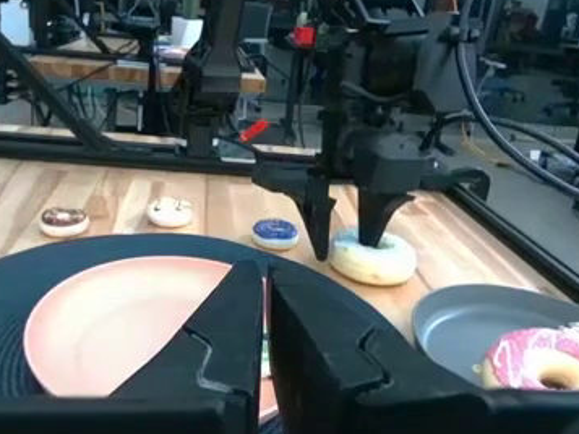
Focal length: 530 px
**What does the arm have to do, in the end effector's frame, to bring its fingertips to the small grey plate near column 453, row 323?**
17.9 cm to the right, 19.3 cm down and 28.0 cm forward

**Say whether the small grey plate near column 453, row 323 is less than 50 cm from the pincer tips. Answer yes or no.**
Yes

